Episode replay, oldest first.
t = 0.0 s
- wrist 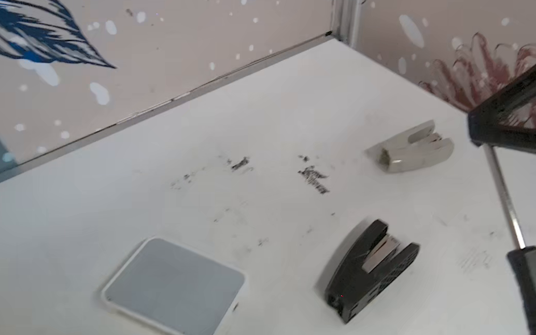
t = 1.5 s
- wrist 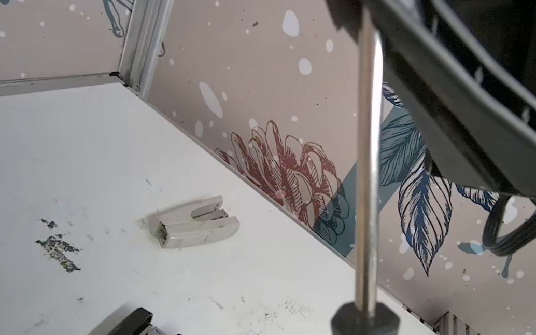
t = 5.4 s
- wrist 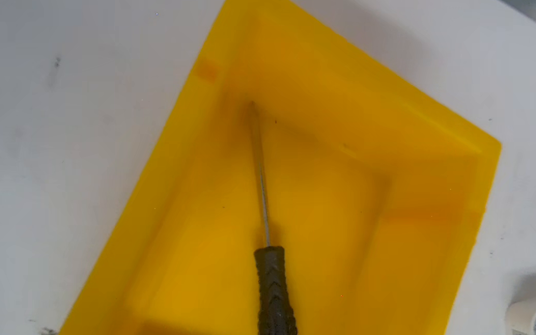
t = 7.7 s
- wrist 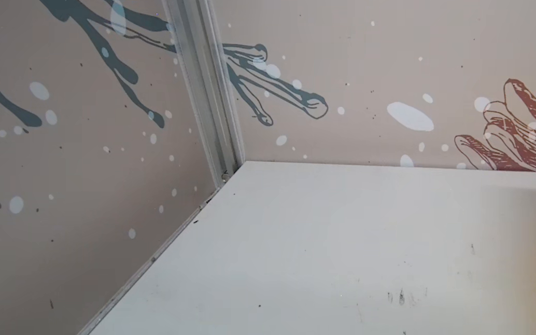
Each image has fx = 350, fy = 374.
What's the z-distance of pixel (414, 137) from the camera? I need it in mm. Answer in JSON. {"value_mm": 454}
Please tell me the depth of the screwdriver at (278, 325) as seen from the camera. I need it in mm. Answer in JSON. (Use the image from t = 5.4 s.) {"value_mm": 167}
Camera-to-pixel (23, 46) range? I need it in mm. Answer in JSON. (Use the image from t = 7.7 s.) {"value_mm": 337}
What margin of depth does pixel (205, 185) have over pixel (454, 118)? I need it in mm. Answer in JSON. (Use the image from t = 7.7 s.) {"value_mm": 123}
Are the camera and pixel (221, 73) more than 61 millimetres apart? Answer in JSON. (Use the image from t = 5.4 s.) {"value": true}
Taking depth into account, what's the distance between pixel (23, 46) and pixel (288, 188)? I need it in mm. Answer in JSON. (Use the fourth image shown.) {"value_mm": 258}
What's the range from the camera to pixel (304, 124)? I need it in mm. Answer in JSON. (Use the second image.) {"value_mm": 620}
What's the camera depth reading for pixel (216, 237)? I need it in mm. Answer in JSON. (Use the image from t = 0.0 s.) {"value_mm": 375}
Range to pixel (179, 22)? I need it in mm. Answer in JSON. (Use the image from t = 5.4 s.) {"value_mm": 204}
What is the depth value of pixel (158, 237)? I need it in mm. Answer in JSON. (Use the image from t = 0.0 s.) {"value_mm": 380}
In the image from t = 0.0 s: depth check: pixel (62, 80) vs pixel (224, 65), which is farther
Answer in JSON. {"value": "pixel (224, 65)"}
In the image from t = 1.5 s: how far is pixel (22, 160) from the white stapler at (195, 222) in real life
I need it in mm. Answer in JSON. {"value_mm": 194}
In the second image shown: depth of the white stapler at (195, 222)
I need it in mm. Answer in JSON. {"value_mm": 463}
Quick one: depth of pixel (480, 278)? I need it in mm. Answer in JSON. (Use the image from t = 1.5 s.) {"value_mm": 542}
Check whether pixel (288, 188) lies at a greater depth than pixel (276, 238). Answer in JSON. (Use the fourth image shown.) {"value": true}
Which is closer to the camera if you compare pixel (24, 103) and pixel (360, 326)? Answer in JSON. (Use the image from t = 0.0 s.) {"value": "pixel (360, 326)"}
